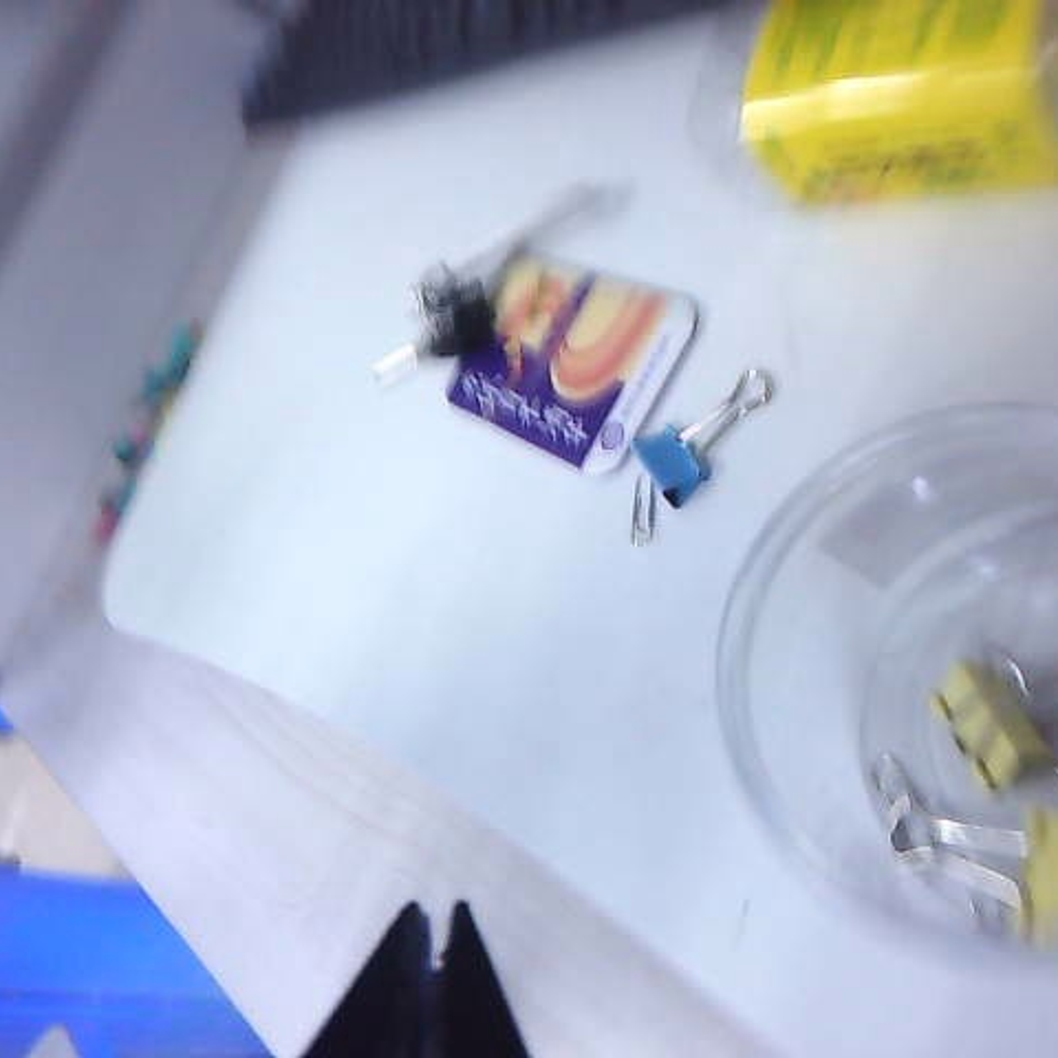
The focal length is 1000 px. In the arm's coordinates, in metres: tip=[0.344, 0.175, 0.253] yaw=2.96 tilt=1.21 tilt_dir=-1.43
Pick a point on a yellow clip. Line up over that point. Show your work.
Yellow clip: at (1001, 743)
Where the gripper would land: (1040, 1043)
Offset right in the image: about 0.010 m (measured parallel to the ground, though from here the point appears left of the landing spot)
Offset up in the image: about 0.059 m
Image right, in the arm's axes = (cos(yaw), sin(yaw)) = (cos(2.96), sin(2.96)) = (-0.984, 0.181)
Image up, in the arm's axes = (-sin(yaw), cos(yaw)) = (-0.181, -0.984)
Move = offset right * image right + offset up * image up = 0.010 * (-0.984, 0.181) + 0.059 * (-0.181, -0.984) = (-0.021, -0.056) m
Goal = tip + move = (0.344, 0.175) + (-0.021, -0.056) = (0.323, 0.119) m
Length of the move = sqrt((-0.021)^2 + (-0.056)^2) = 0.060 m
Lined up to begin with (within 0.02 m)? 0.060 >= 0.02, so no
